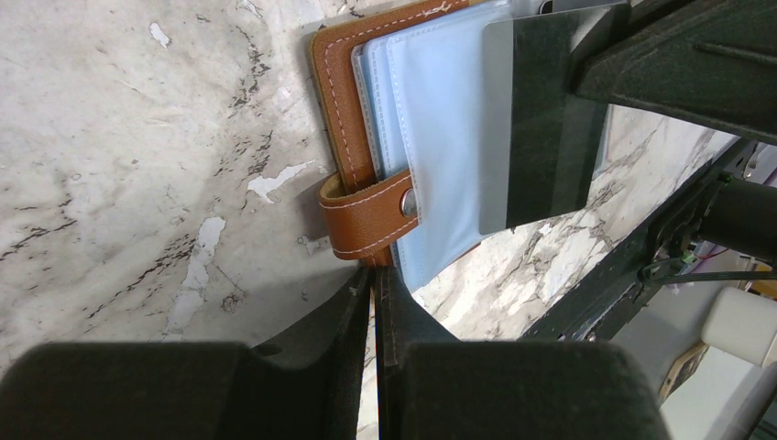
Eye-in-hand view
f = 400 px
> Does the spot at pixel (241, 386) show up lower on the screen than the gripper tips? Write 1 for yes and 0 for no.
1.
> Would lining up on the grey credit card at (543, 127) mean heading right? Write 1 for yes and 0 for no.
1
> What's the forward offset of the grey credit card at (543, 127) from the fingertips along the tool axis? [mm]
Something like 45 millimeters.
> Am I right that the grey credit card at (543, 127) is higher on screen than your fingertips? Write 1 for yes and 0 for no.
1.
